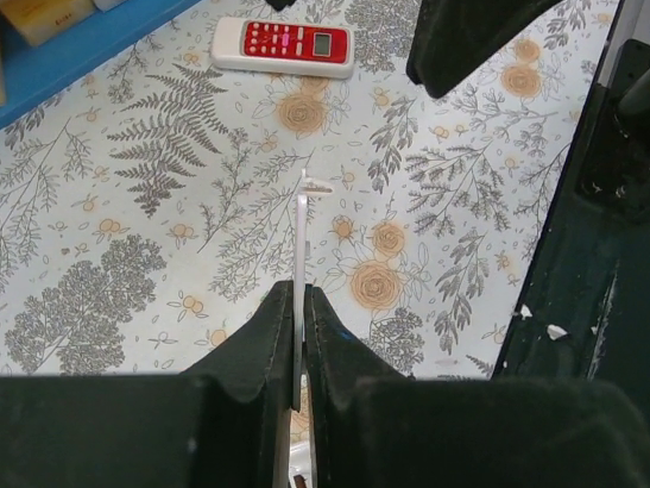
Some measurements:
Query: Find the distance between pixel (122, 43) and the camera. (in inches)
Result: 17
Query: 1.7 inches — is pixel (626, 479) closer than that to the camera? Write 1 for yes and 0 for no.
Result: 1
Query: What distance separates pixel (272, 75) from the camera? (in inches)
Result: 17
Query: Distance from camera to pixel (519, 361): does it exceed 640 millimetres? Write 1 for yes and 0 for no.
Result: 0
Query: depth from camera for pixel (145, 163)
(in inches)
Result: 15
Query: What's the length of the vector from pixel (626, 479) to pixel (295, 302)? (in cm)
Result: 10
